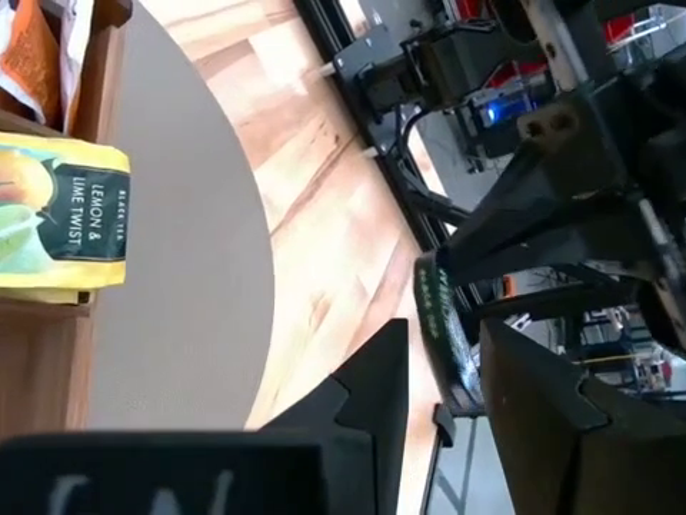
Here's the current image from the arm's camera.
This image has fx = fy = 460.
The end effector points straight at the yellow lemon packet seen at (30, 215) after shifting 15.5 centimetres left and 1.2 centimetres up.
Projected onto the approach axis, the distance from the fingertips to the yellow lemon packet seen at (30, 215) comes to 7.6 centimetres.
